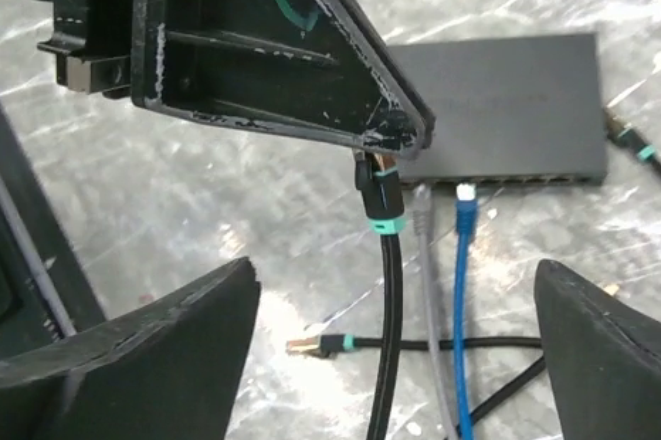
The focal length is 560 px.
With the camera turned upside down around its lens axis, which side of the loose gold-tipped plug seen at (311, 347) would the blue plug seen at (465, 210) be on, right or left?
left
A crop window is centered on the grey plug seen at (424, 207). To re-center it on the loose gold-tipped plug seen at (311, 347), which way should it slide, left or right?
left
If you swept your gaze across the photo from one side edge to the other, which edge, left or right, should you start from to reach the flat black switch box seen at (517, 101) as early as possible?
right
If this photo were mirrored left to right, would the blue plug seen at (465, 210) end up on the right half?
no
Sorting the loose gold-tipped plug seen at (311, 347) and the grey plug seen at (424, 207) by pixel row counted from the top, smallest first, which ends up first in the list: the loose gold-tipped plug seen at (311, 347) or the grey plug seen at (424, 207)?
the grey plug
